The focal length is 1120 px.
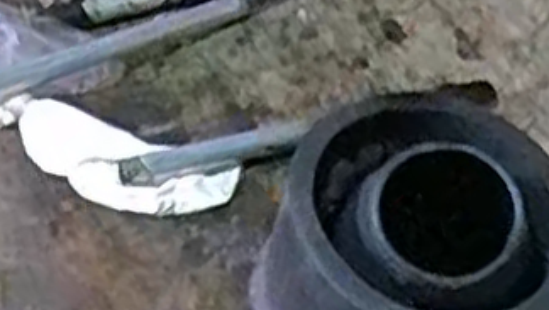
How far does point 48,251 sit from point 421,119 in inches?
6.76

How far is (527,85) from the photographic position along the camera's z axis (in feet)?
1.874

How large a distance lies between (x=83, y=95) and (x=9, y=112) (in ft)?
0.119

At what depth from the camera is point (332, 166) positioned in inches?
16.05

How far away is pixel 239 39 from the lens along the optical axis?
0.566m

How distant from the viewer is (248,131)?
530 millimetres

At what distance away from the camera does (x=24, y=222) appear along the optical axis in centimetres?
48.9

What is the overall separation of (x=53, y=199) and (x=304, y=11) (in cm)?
17.1

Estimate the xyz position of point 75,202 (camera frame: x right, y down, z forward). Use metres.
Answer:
(-0.089, 0.021, 0.499)

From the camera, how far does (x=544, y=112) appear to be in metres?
0.561

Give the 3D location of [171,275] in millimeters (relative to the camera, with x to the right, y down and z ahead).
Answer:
(-44, 52, 480)

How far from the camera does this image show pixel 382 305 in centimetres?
37.4

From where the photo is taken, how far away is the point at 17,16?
1.769 ft

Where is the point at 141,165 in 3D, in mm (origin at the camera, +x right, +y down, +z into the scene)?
(-60, 5, 502)

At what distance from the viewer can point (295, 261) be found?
1.295 ft

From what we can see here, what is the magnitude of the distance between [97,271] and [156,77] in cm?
11.0
